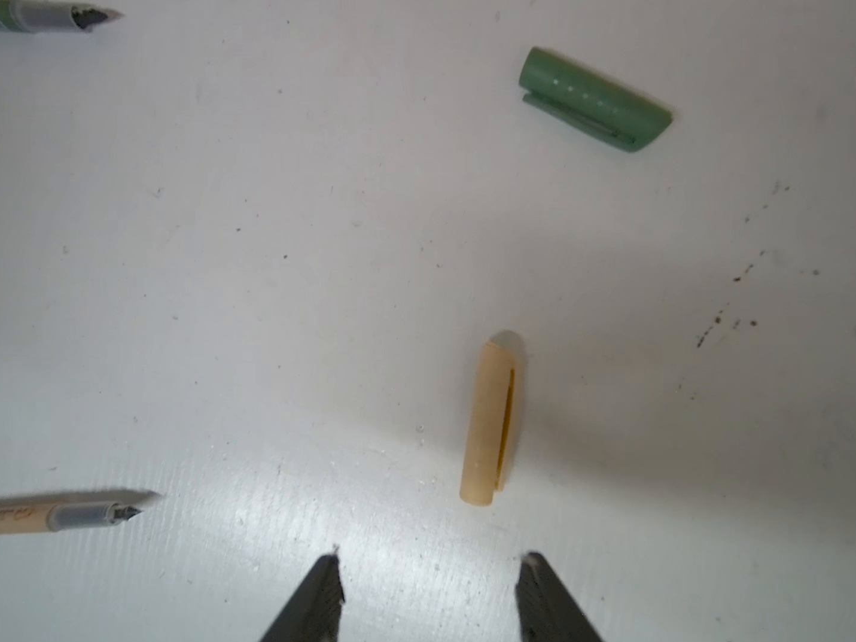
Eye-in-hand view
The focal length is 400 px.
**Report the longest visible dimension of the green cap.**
5.5 centimetres.

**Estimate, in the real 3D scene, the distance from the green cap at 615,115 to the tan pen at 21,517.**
29.3 centimetres.

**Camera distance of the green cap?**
14.9 centimetres.

